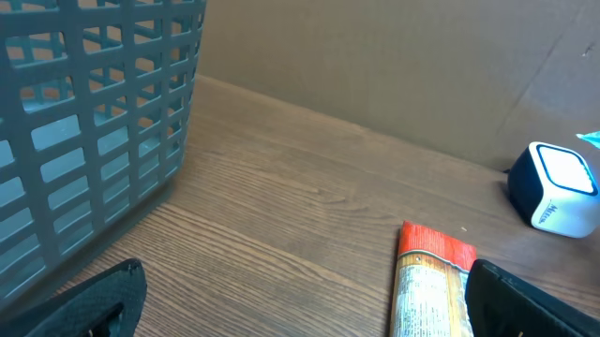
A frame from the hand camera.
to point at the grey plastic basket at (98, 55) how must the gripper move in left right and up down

left: 11.3 centimetres, then up: 5.5 centimetres

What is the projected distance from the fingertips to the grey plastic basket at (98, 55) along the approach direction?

11.0 centimetres

